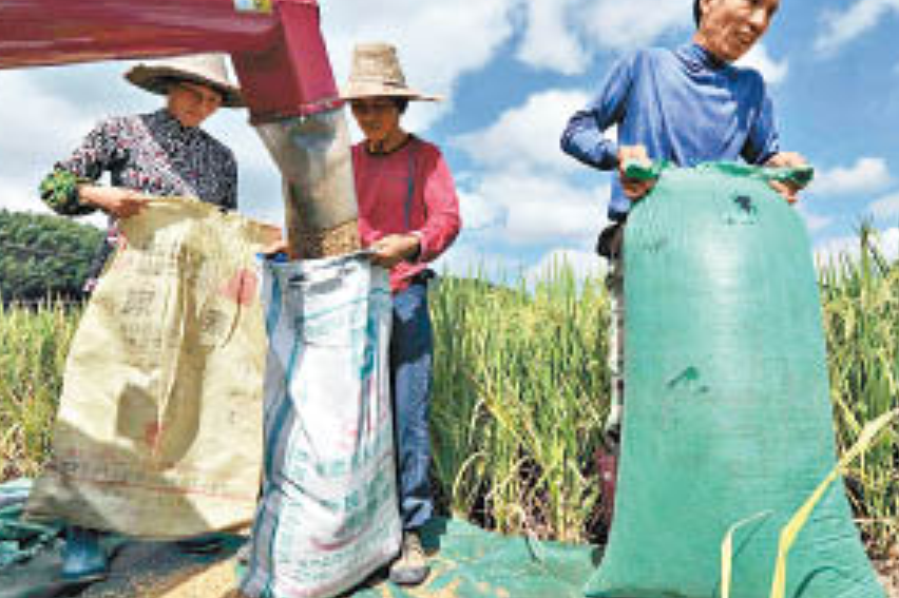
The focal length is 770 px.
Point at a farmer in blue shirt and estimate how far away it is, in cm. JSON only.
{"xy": [675, 134], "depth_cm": 196.5}
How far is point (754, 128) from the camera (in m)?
2.077
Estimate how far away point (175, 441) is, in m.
2.223
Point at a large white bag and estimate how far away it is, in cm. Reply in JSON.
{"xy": [324, 435], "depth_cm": 204.2}
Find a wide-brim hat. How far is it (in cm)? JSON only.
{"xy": [191, 74], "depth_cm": 240.8}
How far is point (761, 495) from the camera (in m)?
1.516
